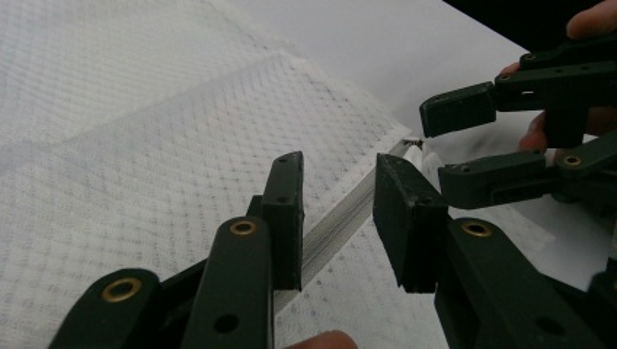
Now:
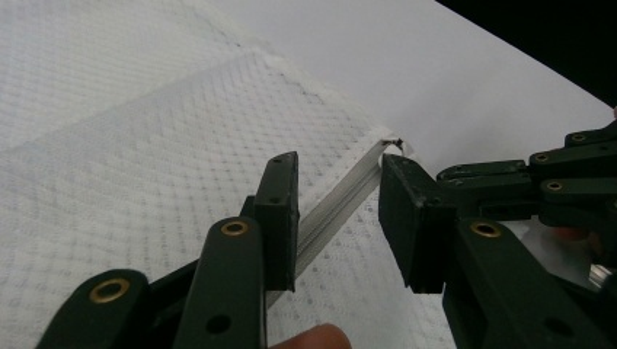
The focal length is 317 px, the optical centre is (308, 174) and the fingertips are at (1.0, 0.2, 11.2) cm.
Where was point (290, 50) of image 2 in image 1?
[313, 51]
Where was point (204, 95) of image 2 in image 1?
[225, 98]
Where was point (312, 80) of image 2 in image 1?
[335, 79]
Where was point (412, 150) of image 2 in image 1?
[431, 150]
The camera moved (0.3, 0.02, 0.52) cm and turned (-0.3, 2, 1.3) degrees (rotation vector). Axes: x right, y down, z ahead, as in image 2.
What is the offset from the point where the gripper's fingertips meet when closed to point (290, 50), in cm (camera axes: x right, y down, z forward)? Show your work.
Match in image 1: (313, 51)
Lens distortion: small
Without the rotation = (313, 51) rotated by (0.3, -2, -1.3) degrees = (299, 49)
Shift in x = 299 - 290 = 9 px, too small to triangulate
Depth ≈ 22.0 cm
Right of the camera = (x - centre x) · depth / focal length = (290 - 308) · 22.0 / 317 = -1.2 cm
Down from the camera = (y - centre y) · depth / focal length = (50 - 174) · 22.0 / 317 = -8.6 cm
Offset = (right, down, depth) - fingertips = (-1.2, -8.6, 22.0) - (1.0, 0.2, 11.2) = (-2.2, -8.8, 10.8) cm
If I closed now, would that point be between the fingertips? no
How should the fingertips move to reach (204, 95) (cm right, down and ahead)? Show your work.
Match in image 1: (225, 98)
Lens distortion: small
Without the rotation = (225, 98) rotated by (0.3, -2, -1.3) degrees = (211, 98)
Shift in x = 211 - 204 = 7 px, too small to triangulate
Depth ≈ 17.8 cm
Right of the camera = (x - centre x) · depth / focal length = (204 - 308) · 17.8 / 317 = -5.8 cm
Down from the camera = (y - centre y) · depth / focal length = (95 - 174) · 17.8 / 317 = -4.4 cm
Offset = (right, down, depth) - fingertips = (-5.8, -4.4, 17.8) - (1.0, 0.2, 11.2) = (-6.8, -4.6, 6.6) cm
If I closed now, would that point be between the fingertips? no
